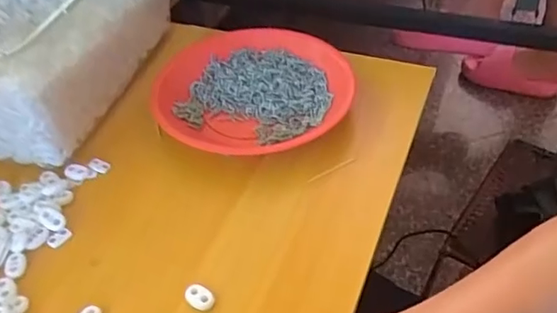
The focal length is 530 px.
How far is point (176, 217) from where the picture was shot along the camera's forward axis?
0.437 metres

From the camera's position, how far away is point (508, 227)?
0.592 metres

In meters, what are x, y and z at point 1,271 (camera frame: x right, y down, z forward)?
(-0.211, 0.088, 0.405)

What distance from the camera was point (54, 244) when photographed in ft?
1.396

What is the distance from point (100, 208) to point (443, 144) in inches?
36.34

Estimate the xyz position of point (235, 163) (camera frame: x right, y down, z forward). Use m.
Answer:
(-0.037, 0.006, 0.453)

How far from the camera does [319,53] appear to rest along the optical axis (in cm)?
56.8

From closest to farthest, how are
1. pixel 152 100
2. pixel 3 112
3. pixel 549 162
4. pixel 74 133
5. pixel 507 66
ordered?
pixel 3 112, pixel 74 133, pixel 152 100, pixel 549 162, pixel 507 66

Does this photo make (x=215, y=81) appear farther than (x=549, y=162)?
No

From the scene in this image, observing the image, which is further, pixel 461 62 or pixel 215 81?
pixel 461 62

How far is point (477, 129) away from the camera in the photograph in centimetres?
127.3

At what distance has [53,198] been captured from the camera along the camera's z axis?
1.487 ft

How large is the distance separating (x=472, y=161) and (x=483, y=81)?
0.306 m

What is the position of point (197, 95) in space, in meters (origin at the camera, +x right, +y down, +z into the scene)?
(-0.083, -0.062, 0.544)

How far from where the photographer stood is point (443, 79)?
4.856 feet

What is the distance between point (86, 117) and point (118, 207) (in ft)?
0.322

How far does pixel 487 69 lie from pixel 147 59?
1.020 metres

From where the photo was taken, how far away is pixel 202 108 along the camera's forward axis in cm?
52.9

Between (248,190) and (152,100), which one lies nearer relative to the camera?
(248,190)

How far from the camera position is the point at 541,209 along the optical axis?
60.1cm

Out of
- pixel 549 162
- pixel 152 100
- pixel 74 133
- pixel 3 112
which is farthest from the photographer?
pixel 549 162

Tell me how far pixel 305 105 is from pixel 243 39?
12.2cm

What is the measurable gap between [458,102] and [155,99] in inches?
38.02
